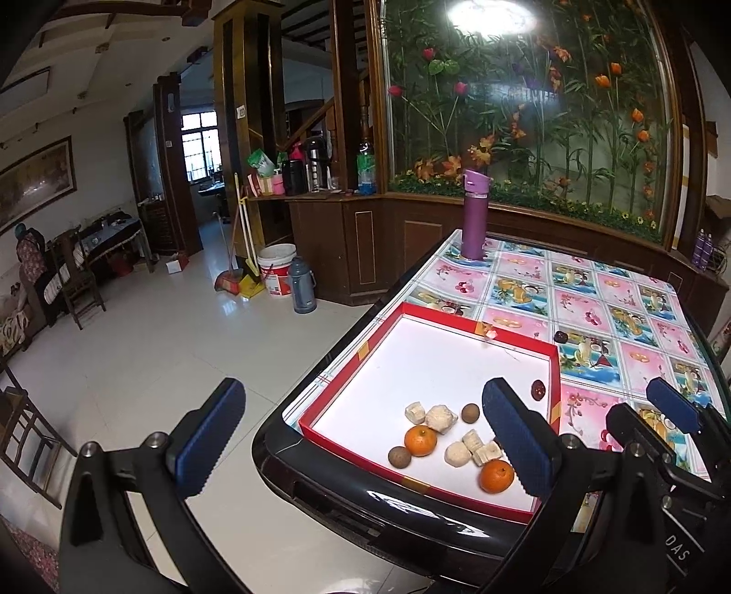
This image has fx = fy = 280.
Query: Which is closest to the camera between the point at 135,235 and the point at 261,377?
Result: The point at 261,377.
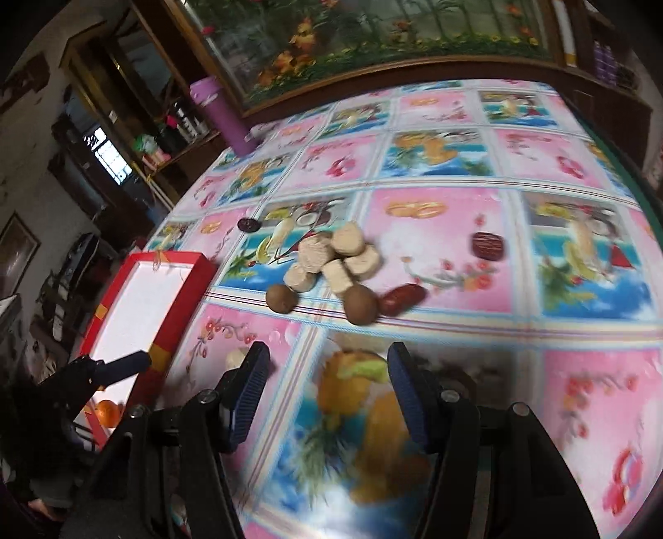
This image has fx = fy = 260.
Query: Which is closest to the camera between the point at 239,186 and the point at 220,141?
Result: The point at 239,186.
